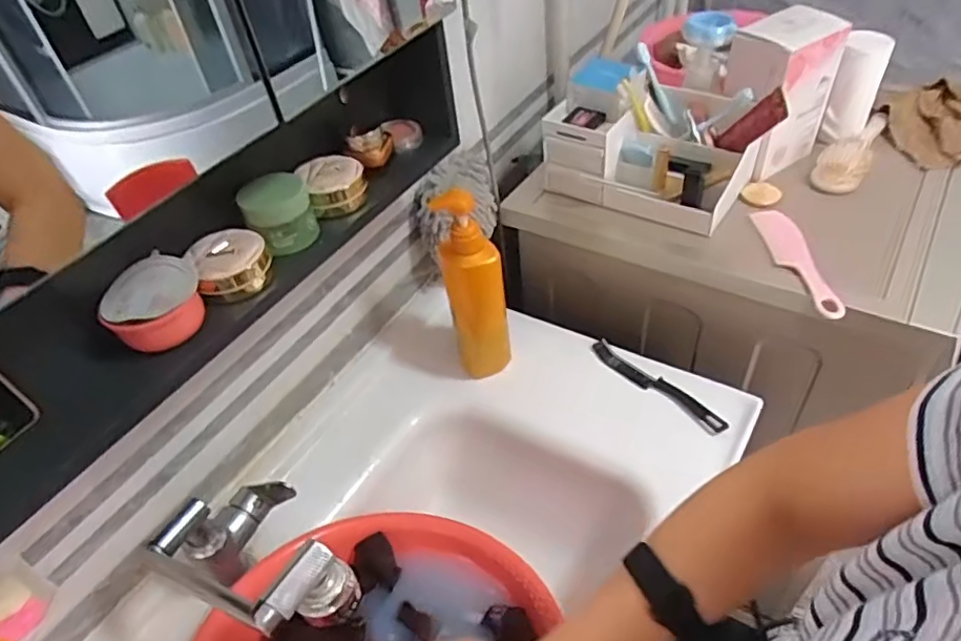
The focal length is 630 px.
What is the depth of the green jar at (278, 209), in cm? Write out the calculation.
Opposite edges: (264, 175), (293, 254)
Real span parallel to the image plane ≈ 8.0 cm
Span in the image = √((293 − 264)² + (254 − 175)²) = 84 px
Depth = focal length × real span / span in the image = 630 × 8.0 / 84 = 60.0 cm
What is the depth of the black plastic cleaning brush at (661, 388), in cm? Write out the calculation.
Opposite edges: (592, 344), (726, 430)
Real span parallel to the image plane ≈ 21.0 cm
Span in the image = √((726 − 592)² + (430 − 344)²) = 159 px
Depth = focal length × real span / span in the image = 630 × 21.0 / 159 = 83.2 cm
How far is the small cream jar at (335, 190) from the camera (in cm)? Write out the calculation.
Opposite edges: (295, 174), (364, 174)
Real span parallel to the image plane ≈ 7.2 cm
Span in the image = 364 − 295 = 69 px
Depth = focal length × real span / span in the image = 630 × 7.2 / 69 = 65.7 cm
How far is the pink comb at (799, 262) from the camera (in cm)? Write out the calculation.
Opposite edges: (765, 210), (829, 319)
Real span parallel to the image plane ≈ 15.9 cm
Span in the image = √((829 − 765)² + (319 − 210)²) = 126 px
Depth = focal length × real span / span in the image = 630 × 15.9 / 126 = 79.5 cm
